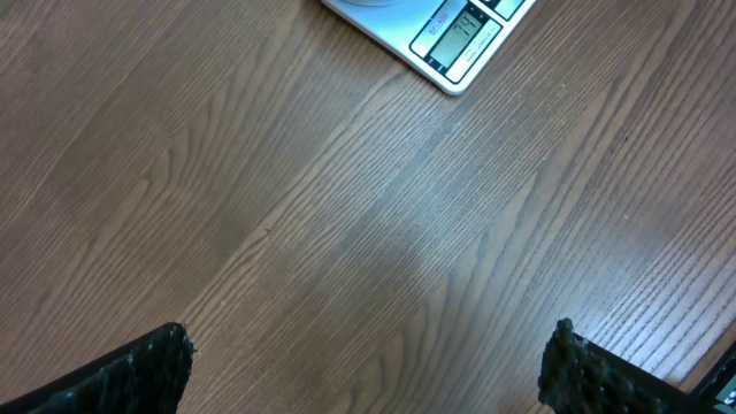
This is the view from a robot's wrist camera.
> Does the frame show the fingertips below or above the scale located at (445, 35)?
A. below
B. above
A. below
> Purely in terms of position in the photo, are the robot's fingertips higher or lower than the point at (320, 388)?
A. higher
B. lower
A. higher
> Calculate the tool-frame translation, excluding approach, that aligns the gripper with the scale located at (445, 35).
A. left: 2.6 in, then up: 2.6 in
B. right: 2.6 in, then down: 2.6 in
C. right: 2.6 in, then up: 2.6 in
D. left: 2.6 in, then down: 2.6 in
C. right: 2.6 in, then up: 2.6 in
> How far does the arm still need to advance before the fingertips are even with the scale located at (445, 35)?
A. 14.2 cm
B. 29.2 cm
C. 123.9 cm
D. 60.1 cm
B. 29.2 cm
